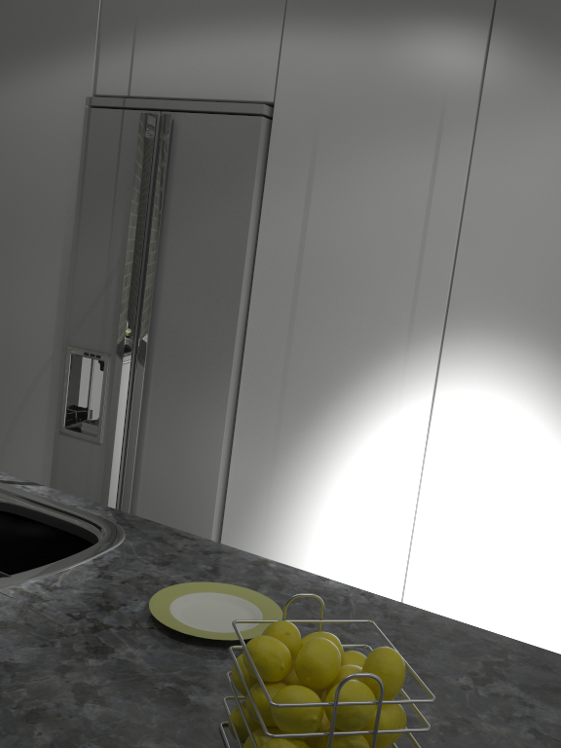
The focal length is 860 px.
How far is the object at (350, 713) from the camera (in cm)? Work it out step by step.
Endpoints: (324, 699), (375, 699)
True span: about 5.5 cm
Span in pixels = 375 - 324 = 51 px
Depth = focal length * true span / span in pixels = 860 * 5.5 / 51 = 92.7 cm
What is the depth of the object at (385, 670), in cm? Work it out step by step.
Endpoints: (386, 646), (386, 700)
True span: about 6.2 cm
Span in pixels = 700 - 646 = 54 px
Depth = focal length * true span / span in pixels = 860 * 6.2 / 54 = 98.7 cm
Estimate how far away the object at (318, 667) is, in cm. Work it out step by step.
Endpoints: (317, 637), (317, 691)
True span: about 6.3 cm
Span in pixels = 691 - 637 = 54 px
Depth = focal length * true span / span in pixels = 860 * 6.3 / 54 = 100.3 cm
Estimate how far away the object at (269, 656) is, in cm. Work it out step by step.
Endpoints: (269, 636), (269, 682)
True span: about 5.4 cm
Span in pixels = 682 - 636 = 46 px
Depth = focal length * true span / span in pixels = 860 * 5.4 / 46 = 101.0 cm
